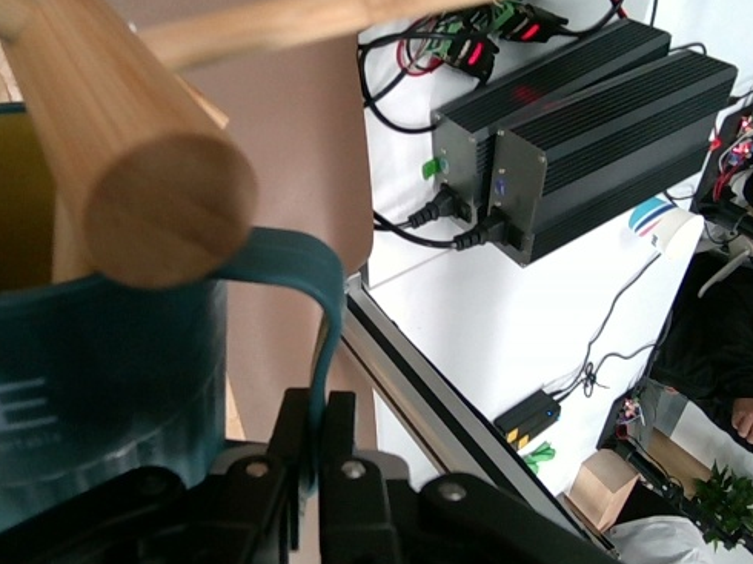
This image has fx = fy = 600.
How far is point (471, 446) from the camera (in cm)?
43.9
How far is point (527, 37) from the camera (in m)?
0.516
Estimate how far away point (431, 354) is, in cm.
75.1
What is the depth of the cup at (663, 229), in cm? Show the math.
Real span ≈ 5.8 cm
Edges: (656, 247), (674, 206)
Span in pixels = sqrt((674 - 656)^2 + (247 - 206)^2) = 45 px
Depth = focal length * real span / span in pixels = 600 * 5.8 / 45 = 77.3 cm
